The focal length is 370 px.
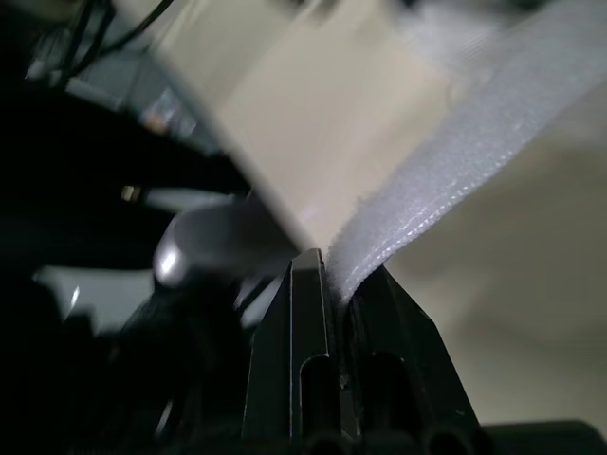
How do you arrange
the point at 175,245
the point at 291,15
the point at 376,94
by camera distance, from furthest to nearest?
the point at 175,245 > the point at 291,15 > the point at 376,94

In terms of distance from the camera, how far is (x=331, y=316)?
7.0 centimetres

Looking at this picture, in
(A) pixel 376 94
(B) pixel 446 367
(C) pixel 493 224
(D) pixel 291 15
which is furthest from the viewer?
(D) pixel 291 15

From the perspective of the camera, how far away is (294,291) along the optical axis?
7.4cm

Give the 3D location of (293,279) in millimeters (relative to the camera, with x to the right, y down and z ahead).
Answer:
(-3, 11, 76)

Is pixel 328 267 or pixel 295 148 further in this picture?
pixel 295 148

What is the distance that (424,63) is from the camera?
0.480ft

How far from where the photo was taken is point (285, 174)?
18.2 centimetres

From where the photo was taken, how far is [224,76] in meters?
0.23

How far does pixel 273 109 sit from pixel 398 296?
0.496 ft

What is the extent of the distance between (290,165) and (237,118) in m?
0.06

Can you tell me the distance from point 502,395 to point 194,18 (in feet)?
0.95

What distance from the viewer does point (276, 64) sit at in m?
0.20

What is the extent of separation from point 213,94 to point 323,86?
8.8 centimetres

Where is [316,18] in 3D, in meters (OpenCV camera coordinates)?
(0.005, -0.108, 0.191)

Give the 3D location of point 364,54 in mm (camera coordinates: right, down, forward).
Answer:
(26, -78, 167)

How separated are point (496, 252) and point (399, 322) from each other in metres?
0.07

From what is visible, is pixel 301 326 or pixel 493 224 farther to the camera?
pixel 493 224

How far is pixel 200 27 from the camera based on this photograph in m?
0.26

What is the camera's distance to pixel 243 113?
212 mm

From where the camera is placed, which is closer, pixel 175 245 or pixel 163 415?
pixel 163 415

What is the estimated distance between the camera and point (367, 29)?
0.551ft

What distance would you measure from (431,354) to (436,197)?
1.27 inches
